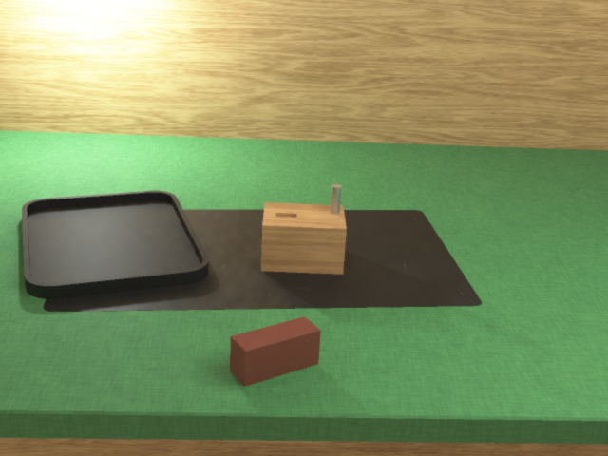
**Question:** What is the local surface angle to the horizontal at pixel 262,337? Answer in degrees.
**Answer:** approximately 0 degrees

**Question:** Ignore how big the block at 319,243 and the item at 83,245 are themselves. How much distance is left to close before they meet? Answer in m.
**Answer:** approximately 0.064 meters

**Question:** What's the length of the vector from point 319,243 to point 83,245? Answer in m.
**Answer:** approximately 0.303 meters

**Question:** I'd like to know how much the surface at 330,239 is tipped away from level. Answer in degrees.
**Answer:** approximately 90 degrees

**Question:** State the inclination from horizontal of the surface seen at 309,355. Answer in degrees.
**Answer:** approximately 90 degrees

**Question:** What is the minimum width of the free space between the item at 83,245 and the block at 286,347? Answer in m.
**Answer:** approximately 0.184 meters

